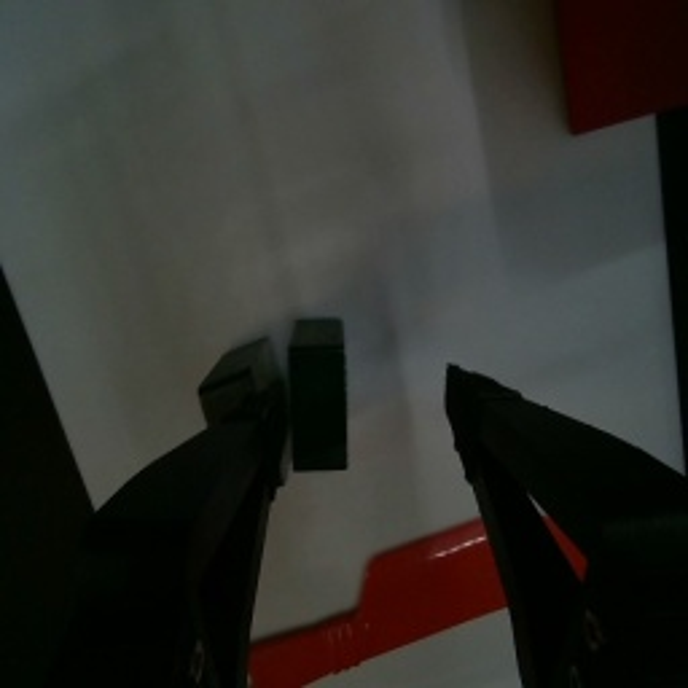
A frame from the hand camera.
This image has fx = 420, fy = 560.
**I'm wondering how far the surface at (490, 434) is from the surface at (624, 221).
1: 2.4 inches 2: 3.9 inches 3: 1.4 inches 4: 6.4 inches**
2

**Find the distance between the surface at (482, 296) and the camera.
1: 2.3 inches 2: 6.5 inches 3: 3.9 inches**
2

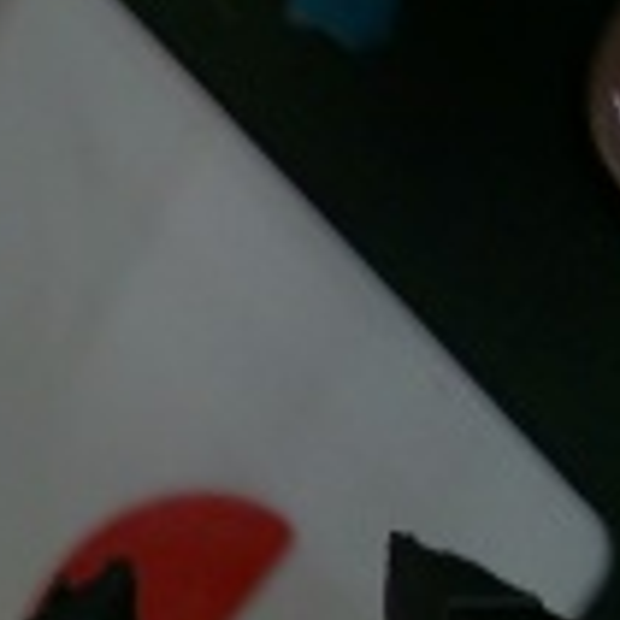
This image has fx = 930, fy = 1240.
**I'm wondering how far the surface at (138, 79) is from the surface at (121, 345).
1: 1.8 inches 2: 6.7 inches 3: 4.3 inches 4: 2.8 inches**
1

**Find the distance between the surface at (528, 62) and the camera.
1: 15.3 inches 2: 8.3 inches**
2

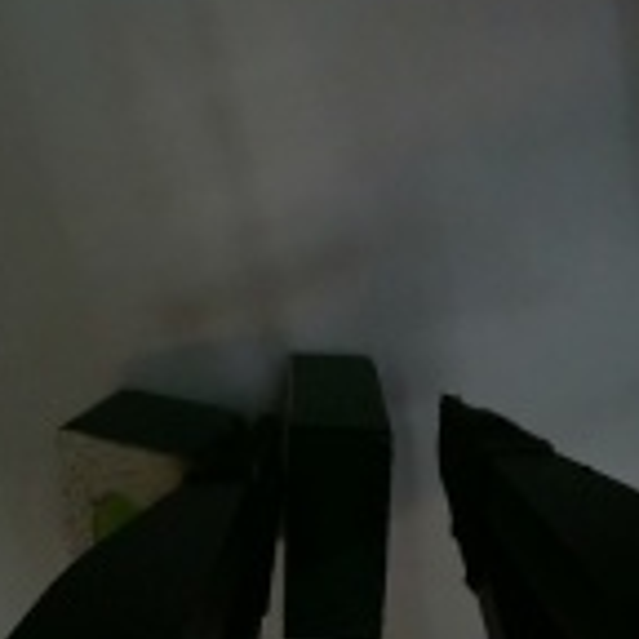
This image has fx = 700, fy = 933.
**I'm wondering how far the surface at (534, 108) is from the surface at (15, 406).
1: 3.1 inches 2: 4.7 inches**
2

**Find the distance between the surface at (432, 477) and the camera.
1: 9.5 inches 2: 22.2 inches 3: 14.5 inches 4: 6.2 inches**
4

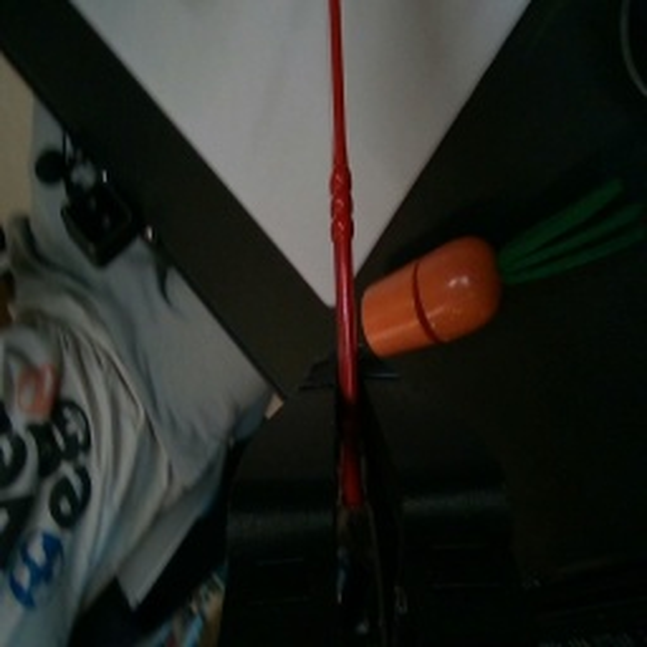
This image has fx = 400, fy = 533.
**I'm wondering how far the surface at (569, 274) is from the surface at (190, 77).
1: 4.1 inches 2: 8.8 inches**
2

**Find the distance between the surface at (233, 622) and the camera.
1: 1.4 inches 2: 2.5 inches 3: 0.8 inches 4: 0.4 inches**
2

